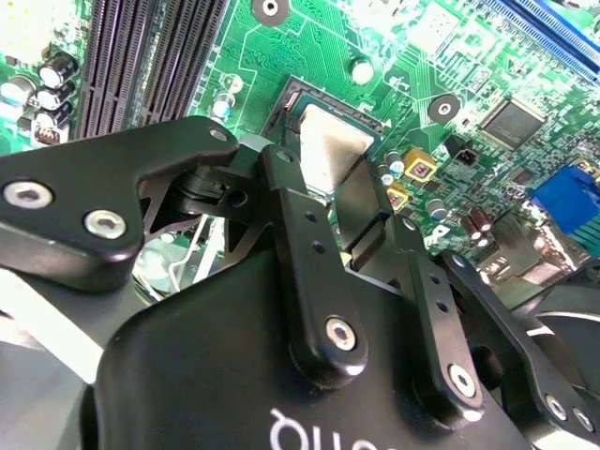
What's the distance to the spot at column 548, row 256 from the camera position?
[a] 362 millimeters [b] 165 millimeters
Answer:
[b] 165 millimeters
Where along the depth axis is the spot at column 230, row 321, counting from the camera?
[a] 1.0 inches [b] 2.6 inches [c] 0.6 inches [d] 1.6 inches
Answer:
[b] 2.6 inches
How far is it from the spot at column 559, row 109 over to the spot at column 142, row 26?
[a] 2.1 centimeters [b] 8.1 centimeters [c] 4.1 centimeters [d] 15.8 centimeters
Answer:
[d] 15.8 centimeters
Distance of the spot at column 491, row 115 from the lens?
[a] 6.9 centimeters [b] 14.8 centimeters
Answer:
[b] 14.8 centimeters
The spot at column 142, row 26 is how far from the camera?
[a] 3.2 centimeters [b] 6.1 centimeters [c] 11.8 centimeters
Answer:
[c] 11.8 centimeters
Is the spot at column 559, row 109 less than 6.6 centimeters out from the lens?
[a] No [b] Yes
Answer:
[a] No
